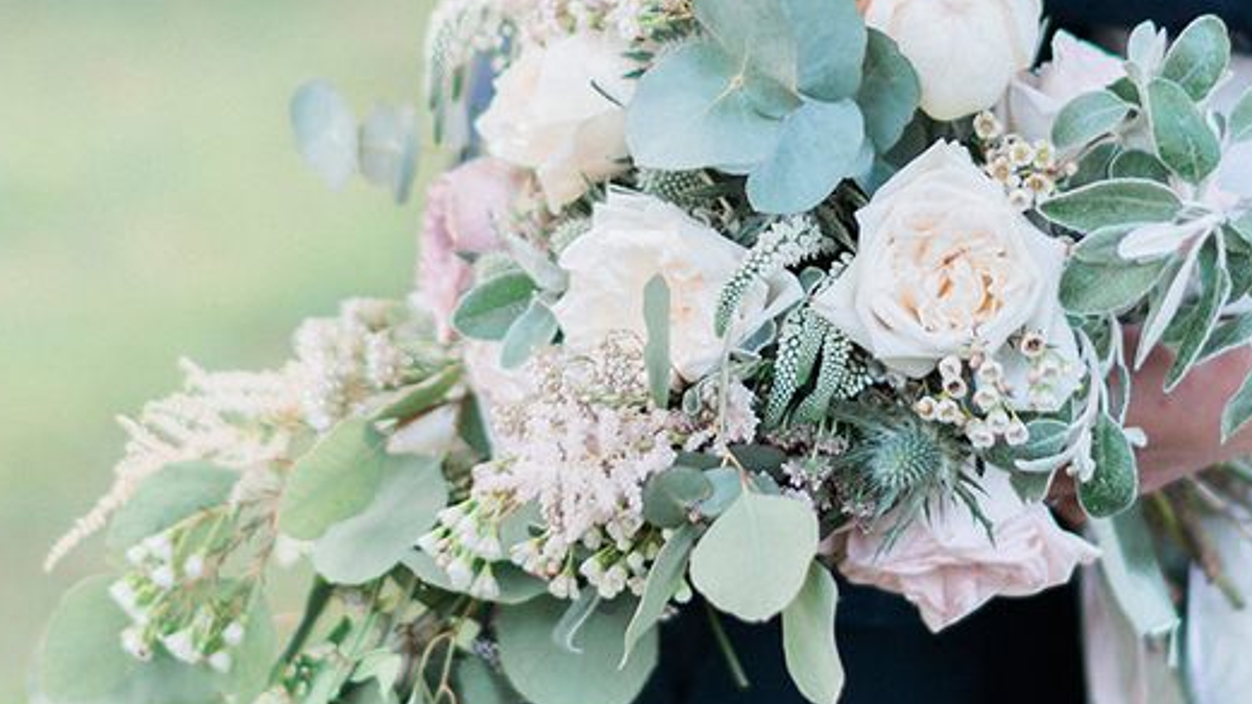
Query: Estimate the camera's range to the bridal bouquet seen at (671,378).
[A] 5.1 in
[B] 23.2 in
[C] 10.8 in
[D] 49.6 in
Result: [D] 49.6 in
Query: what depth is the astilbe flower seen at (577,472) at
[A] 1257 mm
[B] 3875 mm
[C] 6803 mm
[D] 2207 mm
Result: [A] 1257 mm
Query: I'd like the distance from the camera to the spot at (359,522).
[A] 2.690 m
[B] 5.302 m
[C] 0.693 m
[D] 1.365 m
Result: [D] 1.365 m
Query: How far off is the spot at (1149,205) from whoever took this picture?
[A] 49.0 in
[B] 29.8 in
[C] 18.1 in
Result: [A] 49.0 in
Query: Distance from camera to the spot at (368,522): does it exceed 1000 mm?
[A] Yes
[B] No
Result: [A] Yes
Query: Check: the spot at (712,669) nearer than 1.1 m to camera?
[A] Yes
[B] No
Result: [B] No
